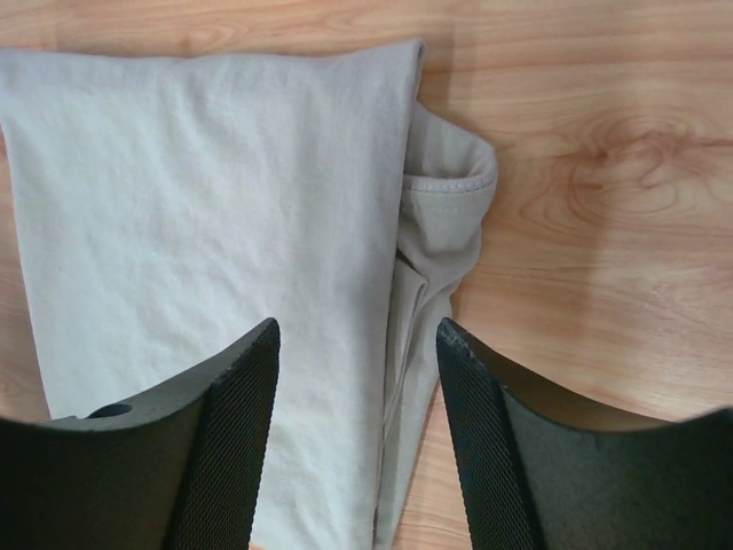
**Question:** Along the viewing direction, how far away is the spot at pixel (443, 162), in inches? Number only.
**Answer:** 6.4

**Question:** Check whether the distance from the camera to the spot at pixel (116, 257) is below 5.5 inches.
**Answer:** No

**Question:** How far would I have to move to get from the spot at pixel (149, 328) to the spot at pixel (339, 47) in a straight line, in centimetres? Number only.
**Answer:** 16.2

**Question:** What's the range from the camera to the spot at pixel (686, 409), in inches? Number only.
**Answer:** 5.8

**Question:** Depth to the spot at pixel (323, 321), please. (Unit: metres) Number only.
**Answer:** 0.174

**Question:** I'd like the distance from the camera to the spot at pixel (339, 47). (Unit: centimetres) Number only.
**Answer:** 17.4

